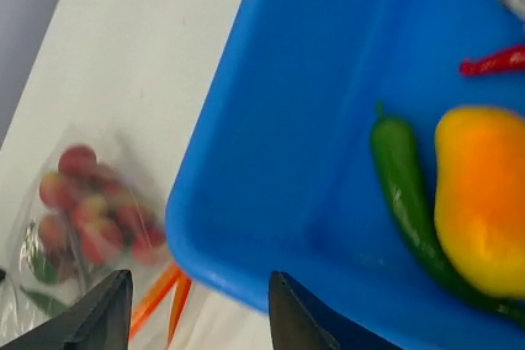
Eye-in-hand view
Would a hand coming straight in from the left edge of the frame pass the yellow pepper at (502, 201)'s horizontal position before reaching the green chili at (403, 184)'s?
no
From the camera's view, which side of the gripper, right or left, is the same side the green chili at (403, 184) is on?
right
